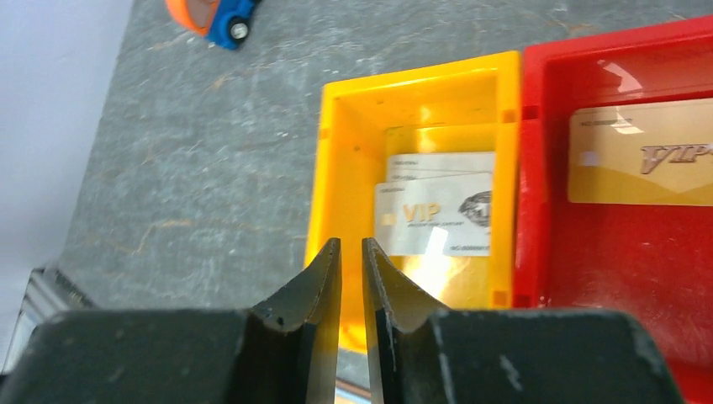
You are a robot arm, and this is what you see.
Prompt: Please tell me the depth of the red bin seen at 538,168 as seen from the camera. [cm] Digits only.
Response: 16.8

Prompt: How far is the spot at pixel 516,151 located from the gold card seen at 639,151? [cm] Digits only.
Response: 8.4

Prompt: Find the distance between the white card seen at 433,217 and the camera. [cm] Digits only.
Response: 25.0

Prompt: Any idea how far the white card seen at 433,217 is from the red bin seen at 538,168? [cm] Digits only.
Response: 9.2

Prompt: From the camera, how far is the spot at pixel 243,173? [cm] Digits only.
Response: 38.2

Prompt: Please compute the straight-line distance between the spot at pixel 359,28 and the spot at pixel 310,303. [cm] Digits only.
Response: 30.9

Prompt: What's the depth of the gold card seen at 639,151 in this frame? [cm] Digits only.
Response: 19.9

